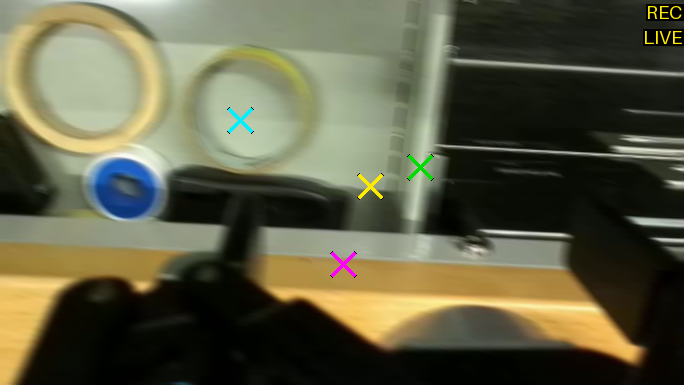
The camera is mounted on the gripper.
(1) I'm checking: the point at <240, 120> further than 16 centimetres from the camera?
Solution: yep
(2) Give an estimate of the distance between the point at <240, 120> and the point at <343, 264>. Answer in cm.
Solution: Around 13.0 centimetres.
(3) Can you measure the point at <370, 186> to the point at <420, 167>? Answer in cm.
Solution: Roughly 5.4 centimetres.
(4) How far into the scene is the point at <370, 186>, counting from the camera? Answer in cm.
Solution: It's 40.6 centimetres away.
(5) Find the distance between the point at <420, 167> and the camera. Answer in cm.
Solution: I'd estimate 36.3 centimetres.
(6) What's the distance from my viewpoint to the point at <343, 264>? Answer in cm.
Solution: 32.4 centimetres or so.
